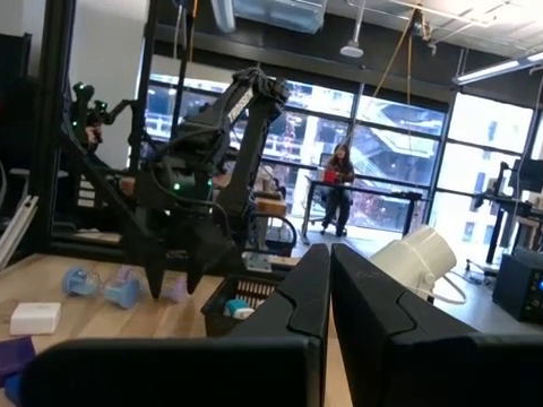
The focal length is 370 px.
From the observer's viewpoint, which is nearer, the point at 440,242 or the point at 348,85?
the point at 440,242

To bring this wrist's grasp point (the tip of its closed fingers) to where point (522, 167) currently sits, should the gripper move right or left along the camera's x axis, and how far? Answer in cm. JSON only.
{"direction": "right", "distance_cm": 242.9}

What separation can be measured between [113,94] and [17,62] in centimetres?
101.1

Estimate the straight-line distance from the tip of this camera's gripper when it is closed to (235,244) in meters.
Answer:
0.650

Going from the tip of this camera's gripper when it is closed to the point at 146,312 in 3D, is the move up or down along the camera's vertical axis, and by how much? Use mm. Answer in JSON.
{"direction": "down", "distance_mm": 144}

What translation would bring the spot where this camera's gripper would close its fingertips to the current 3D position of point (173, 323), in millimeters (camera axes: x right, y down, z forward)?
(-158, 154, 427)

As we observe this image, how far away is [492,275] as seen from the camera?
3.519 meters

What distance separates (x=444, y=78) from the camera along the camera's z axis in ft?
14.267

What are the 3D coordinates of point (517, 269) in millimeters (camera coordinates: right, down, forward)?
(2084, 561, 2925)

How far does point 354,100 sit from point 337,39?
0.741m

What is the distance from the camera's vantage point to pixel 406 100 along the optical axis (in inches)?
173.30

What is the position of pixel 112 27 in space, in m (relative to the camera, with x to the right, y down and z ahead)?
(-1.366, -1.522, 3.238)

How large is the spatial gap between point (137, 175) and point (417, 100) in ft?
14.950

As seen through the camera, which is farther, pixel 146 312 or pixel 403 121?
pixel 403 121

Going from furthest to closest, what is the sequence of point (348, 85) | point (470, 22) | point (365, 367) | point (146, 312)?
point (348, 85), point (470, 22), point (146, 312), point (365, 367)

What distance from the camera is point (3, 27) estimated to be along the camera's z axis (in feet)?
10.932

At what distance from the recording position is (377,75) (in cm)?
434.2

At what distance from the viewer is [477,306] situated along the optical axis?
2984 mm

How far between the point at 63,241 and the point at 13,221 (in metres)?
0.105

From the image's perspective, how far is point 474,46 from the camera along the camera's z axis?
4145mm

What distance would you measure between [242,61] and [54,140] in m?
3.974

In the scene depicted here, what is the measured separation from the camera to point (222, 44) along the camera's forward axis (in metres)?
4.316

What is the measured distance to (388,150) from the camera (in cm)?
449.1

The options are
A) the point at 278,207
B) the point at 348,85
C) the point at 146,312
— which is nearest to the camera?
the point at 146,312

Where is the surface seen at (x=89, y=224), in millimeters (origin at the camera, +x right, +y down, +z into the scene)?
(-877, 100, 1848)

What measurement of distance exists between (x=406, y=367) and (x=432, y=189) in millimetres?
4925

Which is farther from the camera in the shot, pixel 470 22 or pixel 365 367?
pixel 470 22
